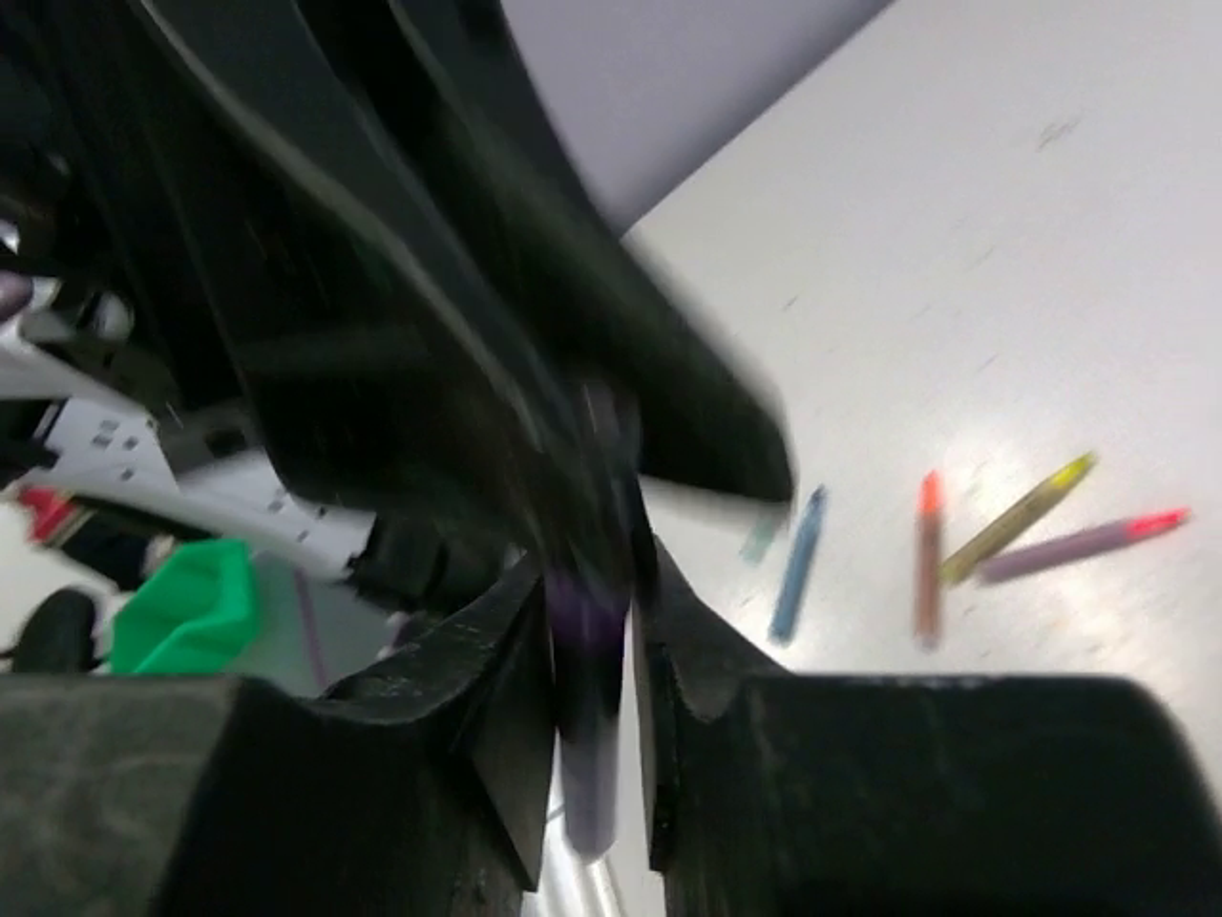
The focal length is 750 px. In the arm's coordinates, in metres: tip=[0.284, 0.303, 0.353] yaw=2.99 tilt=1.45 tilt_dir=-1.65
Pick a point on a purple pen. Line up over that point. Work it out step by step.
Purple pen: at (1114, 535)
Spot straight below the gripper: (599, 547)
Offset right in the image ≈ 0.092 m
Offset up in the image ≈ 0.110 m
Image right, in the arm's axes = (cos(yaw), sin(yaw)) = (cos(2.99), sin(2.99)) = (-0.989, 0.151)
Image up, in the arm's axes = (-sin(yaw), cos(yaw)) = (-0.151, -0.989)
Move = offset right × image right + offset up × image up = 0.092 × (-0.989, 0.151) + 0.110 × (-0.151, -0.989) = (-0.108, -0.095) m
Target = tip + move = (0.284, 0.303) + (-0.108, -0.095) = (0.176, 0.208) m
Length of the move = √((-0.108)² + (-0.095)²) = 0.144 m
Lined up already (within 0.02 m)? 0.144 ≥ 0.02, so no
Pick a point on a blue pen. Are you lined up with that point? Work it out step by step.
Blue pen: at (812, 516)
Spot straight below the gripper: (599, 547)
Offset right in the image ≈ -0.072 m (measured in the arm's xy plane; from this camera angle, the point appears right of the landing spot)
Offset up in the image ≈ 0.170 m
Image right, in the arm's axes = (cos(yaw), sin(yaw)) = (cos(2.99), sin(2.99)) = (-0.989, 0.151)
Image up, in the arm's axes = (-sin(yaw), cos(yaw)) = (-0.151, -0.989)
Move = offset right × image right + offset up × image up = -0.072 × (-0.989, 0.151) + 0.170 × (-0.151, -0.989) = (0.046, -0.179) m
Target = tip + move = (0.284, 0.303) + (0.046, -0.179) = (0.330, 0.124) m
Length of the move = √(0.046² + (-0.179)²) = 0.185 m
Lined up (within 0.02 m)? 0.185 ≥ 0.02, so no
